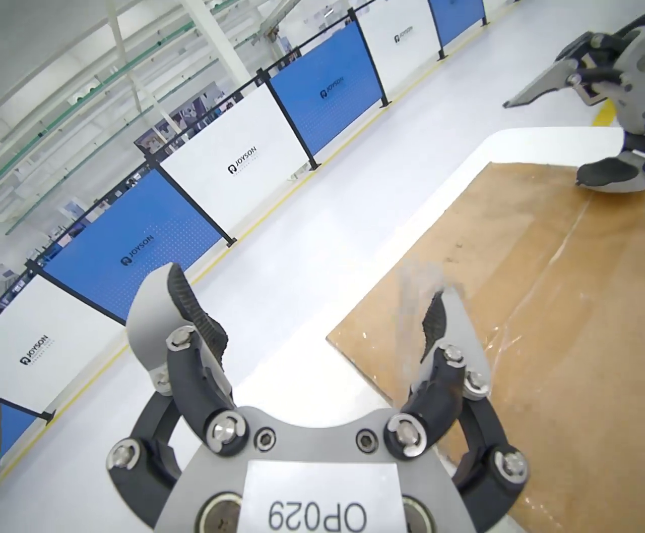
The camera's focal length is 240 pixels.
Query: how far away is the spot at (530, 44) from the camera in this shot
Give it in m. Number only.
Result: 2.464
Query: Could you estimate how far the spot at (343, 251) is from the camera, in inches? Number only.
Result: 66.7
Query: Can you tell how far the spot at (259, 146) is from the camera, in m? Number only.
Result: 2.666
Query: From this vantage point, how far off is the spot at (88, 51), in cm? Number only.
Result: 442.7
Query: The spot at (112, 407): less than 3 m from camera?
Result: Yes.
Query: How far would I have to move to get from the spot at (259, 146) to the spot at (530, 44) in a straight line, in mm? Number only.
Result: 3405
